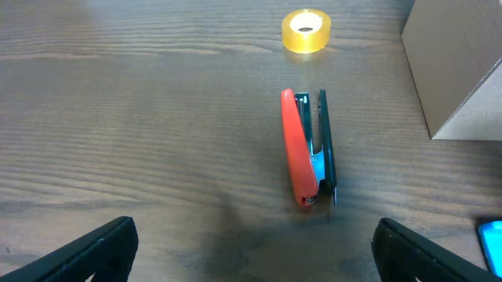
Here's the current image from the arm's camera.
Relative to the gripper's current aim, how far over and up or down is the tape roll located at (307,23)?
Right by 6.0 cm, up by 6.7 cm.
Horizontally speaking, is the stapler located at (312,173) right of the tool tip? Yes or no?
Yes.
How far is the tape roll located at (307,23) from me, looking through this camera?
About 27.6 cm.
How far to go forward till I'm level with the stapler located at (312,173)?
About 7.9 cm.
